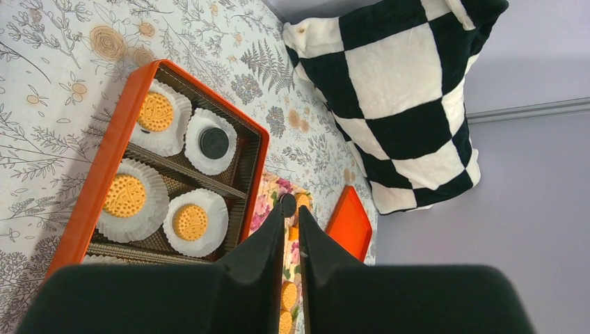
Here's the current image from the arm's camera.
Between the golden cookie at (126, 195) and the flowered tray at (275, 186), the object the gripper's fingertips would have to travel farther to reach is the flowered tray.
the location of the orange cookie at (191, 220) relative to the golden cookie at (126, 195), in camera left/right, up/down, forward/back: 5.0 cm right, 4.0 cm down and 6.8 cm forward
